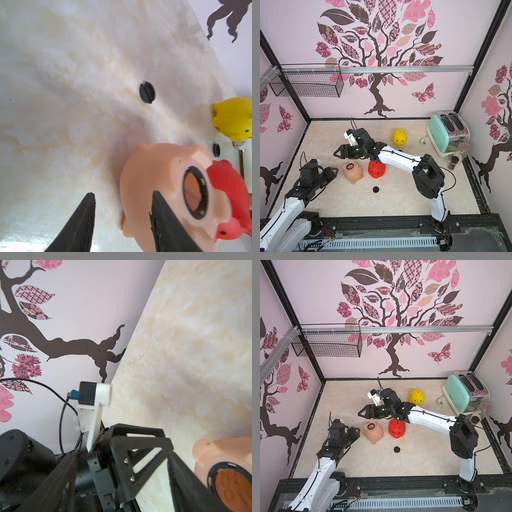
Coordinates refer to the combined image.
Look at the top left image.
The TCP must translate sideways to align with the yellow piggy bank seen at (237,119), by 30.1 cm to the right.
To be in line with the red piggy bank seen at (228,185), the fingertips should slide 16.3 cm to the right.
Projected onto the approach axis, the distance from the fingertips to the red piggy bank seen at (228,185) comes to 8.7 cm.
